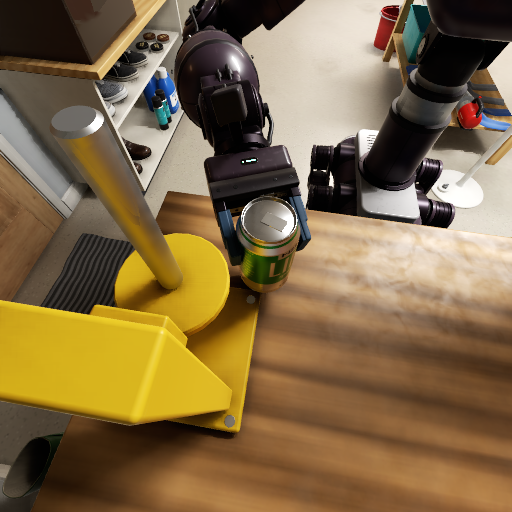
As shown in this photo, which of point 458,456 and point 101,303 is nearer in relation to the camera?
point 458,456

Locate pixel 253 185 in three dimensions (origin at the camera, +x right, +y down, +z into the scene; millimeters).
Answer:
(-3, -74, 280)

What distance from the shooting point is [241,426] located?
297 millimetres

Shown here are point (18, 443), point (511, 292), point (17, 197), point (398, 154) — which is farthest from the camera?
point (17, 197)

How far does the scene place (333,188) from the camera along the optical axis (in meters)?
0.969

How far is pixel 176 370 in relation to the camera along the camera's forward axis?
7.3 cm

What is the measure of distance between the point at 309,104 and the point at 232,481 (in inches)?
94.33

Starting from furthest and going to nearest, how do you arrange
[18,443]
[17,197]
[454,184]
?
[454,184]
[17,197]
[18,443]

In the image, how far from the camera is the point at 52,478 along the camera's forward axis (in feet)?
0.889

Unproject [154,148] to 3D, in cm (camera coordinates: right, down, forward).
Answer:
(-64.0, -67.8, 168.1)

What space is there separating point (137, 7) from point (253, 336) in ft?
5.467

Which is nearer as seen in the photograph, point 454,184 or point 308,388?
point 308,388

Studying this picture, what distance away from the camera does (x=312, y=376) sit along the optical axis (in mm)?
323

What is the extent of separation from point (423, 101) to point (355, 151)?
35.6 centimetres

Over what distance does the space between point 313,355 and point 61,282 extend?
1437 millimetres

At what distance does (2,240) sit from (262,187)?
1462mm

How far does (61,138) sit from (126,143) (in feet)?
5.841

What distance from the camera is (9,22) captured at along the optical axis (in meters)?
0.914

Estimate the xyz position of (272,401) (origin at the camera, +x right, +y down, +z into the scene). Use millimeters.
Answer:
(19, 169, 309)

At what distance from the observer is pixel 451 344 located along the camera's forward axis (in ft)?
1.135

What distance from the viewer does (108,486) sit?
26.9cm

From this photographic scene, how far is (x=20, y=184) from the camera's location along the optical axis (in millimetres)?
1238

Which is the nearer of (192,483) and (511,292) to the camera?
(192,483)
